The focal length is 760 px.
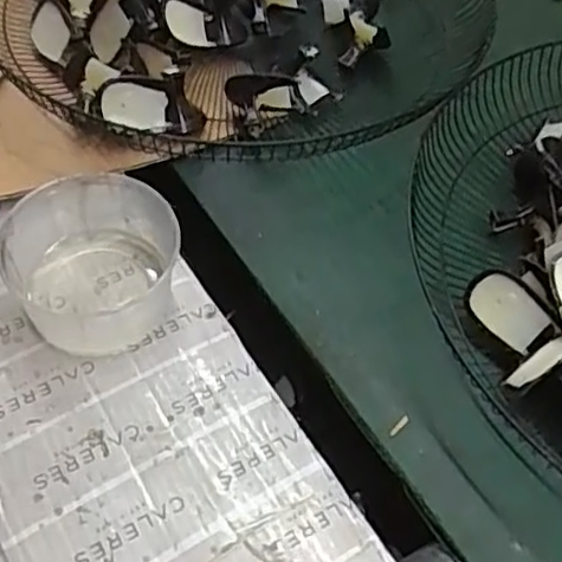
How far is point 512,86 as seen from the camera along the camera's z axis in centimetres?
67.3

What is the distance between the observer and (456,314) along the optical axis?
0.56 metres

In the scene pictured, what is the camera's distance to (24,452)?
0.47 m

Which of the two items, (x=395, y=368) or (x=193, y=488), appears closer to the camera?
(x=193, y=488)

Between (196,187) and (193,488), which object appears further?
(196,187)

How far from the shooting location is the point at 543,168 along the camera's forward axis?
0.61 m

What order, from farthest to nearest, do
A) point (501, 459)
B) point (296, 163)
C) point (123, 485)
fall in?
point (296, 163)
point (501, 459)
point (123, 485)

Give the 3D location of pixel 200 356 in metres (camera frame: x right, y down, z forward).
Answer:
(-0.056, 0.052, 0.525)

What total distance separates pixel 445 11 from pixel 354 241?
1.007 ft

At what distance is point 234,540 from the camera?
0.46 meters

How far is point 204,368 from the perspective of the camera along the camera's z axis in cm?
51.9

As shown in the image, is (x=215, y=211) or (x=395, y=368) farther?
(x=215, y=211)

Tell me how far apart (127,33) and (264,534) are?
45.5cm

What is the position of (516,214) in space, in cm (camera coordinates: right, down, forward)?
(18.9, -5.4, 61.9)

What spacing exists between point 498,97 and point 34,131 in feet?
1.32

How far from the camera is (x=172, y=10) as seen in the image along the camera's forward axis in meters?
0.66

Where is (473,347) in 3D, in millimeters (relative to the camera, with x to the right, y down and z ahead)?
(136, 47, 548)

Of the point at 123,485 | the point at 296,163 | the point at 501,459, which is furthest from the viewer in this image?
the point at 296,163

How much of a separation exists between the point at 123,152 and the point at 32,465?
0.886 ft

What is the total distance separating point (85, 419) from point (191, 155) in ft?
0.78

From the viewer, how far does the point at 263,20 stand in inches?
28.13

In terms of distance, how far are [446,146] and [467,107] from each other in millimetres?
41

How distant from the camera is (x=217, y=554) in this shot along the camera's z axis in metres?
0.45
